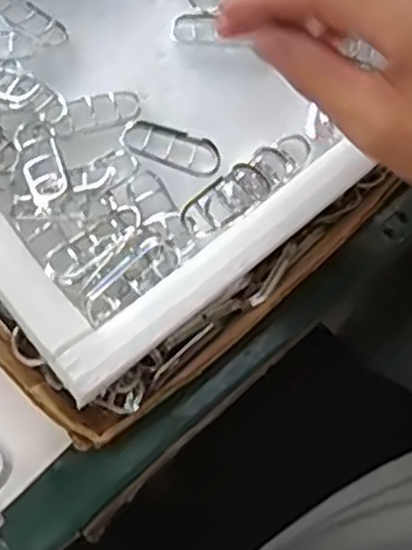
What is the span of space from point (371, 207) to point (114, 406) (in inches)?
6.49

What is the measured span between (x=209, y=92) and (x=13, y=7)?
0.378ft

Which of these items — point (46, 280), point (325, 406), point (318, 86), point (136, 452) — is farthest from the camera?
point (325, 406)

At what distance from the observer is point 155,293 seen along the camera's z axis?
0.339m

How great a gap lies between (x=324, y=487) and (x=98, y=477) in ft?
1.054

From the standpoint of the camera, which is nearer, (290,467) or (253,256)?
(253,256)

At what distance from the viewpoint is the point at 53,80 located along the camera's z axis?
0.376 meters

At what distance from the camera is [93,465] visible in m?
0.388

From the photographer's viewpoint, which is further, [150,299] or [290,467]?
[290,467]

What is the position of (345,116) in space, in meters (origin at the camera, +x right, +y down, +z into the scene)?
(0.055, -0.063, 0.290)

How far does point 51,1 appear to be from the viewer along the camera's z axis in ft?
1.266

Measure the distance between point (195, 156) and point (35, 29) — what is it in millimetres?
111

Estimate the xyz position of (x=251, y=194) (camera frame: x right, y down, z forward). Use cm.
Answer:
(2.2, -4.1, 37.1)

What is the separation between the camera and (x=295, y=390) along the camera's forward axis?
66.3 cm

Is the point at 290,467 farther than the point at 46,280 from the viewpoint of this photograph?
Yes

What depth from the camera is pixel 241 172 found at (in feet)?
1.220

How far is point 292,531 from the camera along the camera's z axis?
0.527m

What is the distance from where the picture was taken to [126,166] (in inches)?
14.48

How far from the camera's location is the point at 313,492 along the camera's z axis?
2.167 ft

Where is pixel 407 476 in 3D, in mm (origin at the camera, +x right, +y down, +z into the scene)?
(141, 140, 559)

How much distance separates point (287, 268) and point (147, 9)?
6.37 inches

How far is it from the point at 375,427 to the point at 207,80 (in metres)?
0.373

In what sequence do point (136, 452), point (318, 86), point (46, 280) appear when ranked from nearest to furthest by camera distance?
point (318, 86)
point (46, 280)
point (136, 452)
